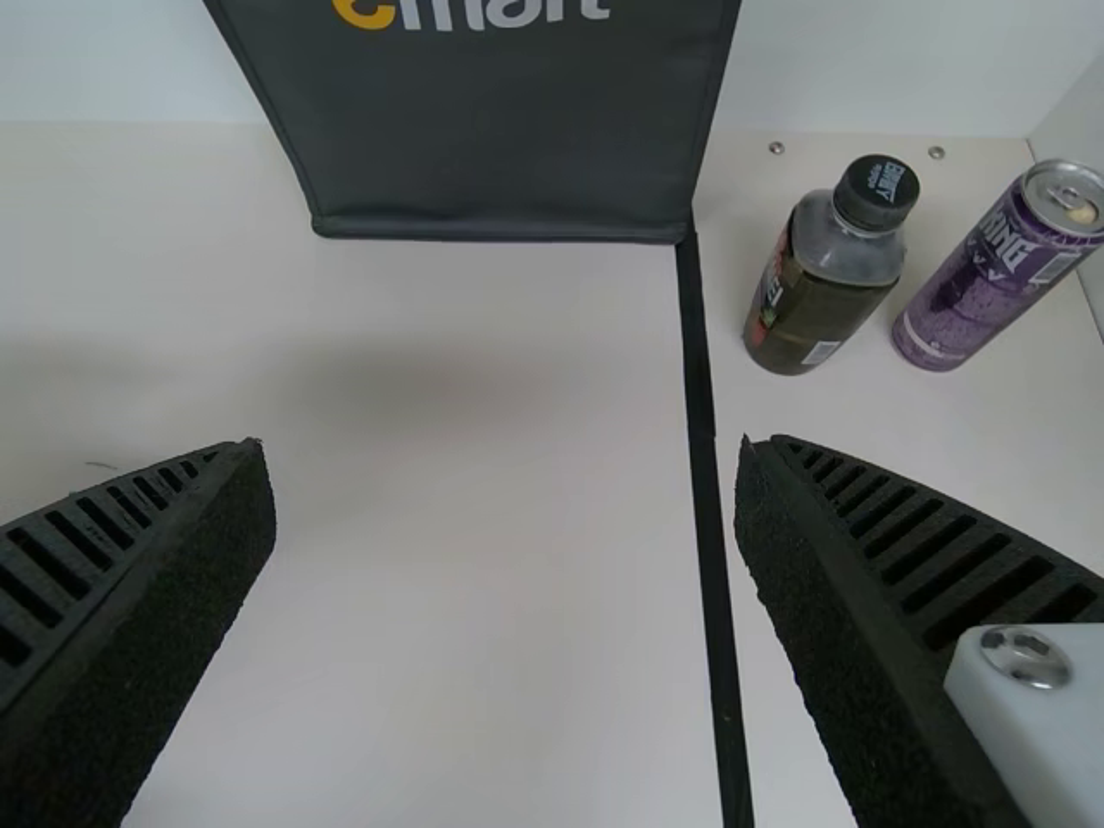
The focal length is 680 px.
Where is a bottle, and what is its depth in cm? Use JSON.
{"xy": [837, 259], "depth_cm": 38.3}
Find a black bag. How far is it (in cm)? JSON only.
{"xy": [432, 119], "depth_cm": 44.6}
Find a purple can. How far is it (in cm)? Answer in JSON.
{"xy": [1044, 225], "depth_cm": 36.7}
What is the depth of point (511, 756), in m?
0.387
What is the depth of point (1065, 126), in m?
0.575
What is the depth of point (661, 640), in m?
0.415
